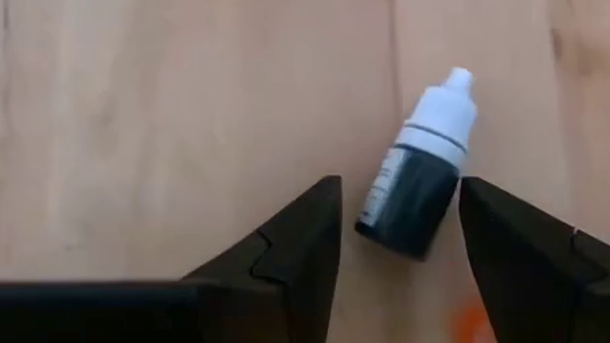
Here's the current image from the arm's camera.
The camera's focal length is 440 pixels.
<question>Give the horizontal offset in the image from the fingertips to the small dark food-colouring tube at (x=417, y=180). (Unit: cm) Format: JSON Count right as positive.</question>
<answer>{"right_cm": 0.2}</answer>
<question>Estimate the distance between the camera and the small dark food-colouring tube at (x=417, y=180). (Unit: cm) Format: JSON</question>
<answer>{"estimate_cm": 10.0}</answer>
